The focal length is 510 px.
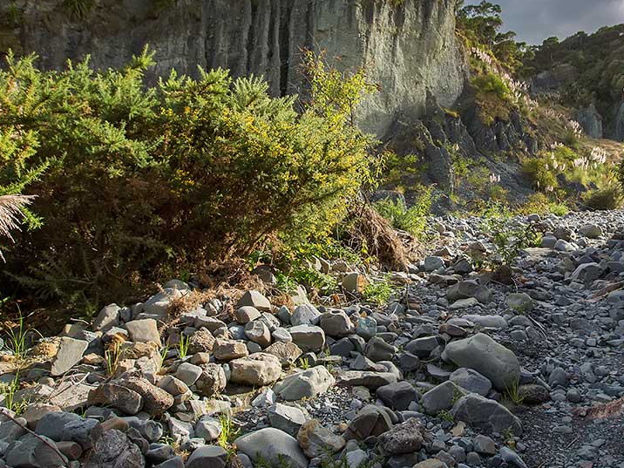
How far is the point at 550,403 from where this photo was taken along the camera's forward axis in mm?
3429

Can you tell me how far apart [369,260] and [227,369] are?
10.9 ft

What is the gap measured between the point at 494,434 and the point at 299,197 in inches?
118

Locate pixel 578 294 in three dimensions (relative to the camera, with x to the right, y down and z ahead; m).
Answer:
(3.08, 0.70, 5.57)

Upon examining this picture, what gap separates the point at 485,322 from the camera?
4.54 meters

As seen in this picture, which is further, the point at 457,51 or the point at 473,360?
the point at 457,51

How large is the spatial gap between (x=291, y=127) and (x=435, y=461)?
3.71 meters

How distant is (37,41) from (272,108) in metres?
17.3

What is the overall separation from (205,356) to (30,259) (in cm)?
193

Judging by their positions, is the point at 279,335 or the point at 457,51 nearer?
the point at 279,335

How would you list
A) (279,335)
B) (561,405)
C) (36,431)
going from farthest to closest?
(279,335) > (561,405) > (36,431)

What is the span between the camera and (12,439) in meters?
2.79

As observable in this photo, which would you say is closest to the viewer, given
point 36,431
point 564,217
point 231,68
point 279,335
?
point 36,431

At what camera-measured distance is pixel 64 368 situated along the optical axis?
12.0 ft

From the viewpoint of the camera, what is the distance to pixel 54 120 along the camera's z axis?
4492 millimetres

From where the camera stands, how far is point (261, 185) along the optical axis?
16.8 feet

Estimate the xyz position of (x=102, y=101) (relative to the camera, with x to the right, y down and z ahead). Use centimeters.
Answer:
(-183, -119, 484)

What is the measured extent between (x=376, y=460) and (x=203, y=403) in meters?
1.26

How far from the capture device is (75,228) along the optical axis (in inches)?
182

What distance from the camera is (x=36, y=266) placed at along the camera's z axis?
15.3ft

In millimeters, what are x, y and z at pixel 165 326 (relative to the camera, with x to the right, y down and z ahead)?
(-1106, 705, 4242)

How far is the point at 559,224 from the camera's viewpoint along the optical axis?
9.75m

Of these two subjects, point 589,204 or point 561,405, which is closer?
point 561,405
